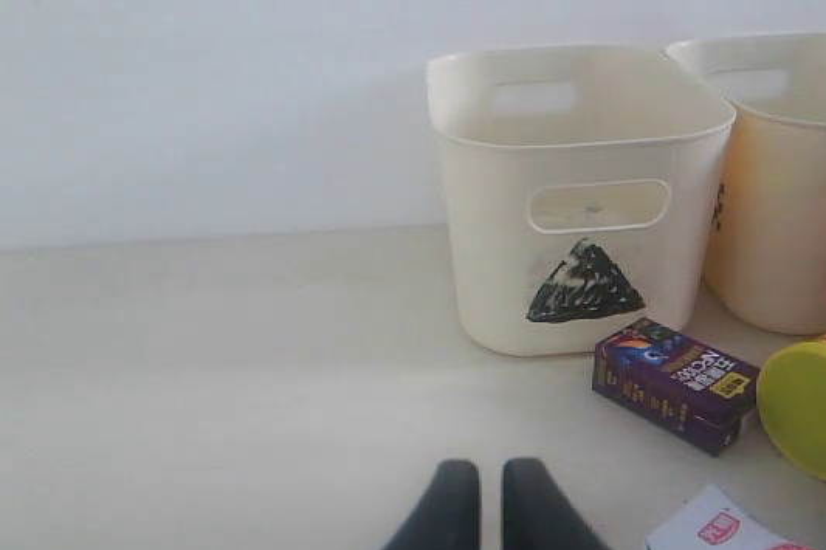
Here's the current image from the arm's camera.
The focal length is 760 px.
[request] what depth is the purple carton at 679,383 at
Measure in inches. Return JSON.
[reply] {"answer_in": 15.8}
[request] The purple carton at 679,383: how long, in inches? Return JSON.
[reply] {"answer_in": 3.7}
